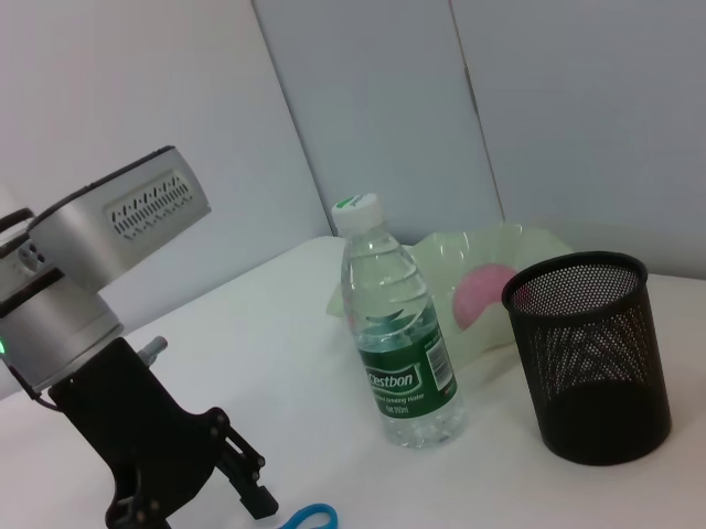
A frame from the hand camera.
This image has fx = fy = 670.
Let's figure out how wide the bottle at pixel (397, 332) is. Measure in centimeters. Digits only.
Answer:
5.8
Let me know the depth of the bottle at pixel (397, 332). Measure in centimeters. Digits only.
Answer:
43.4
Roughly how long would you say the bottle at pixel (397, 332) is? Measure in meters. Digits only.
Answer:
0.179
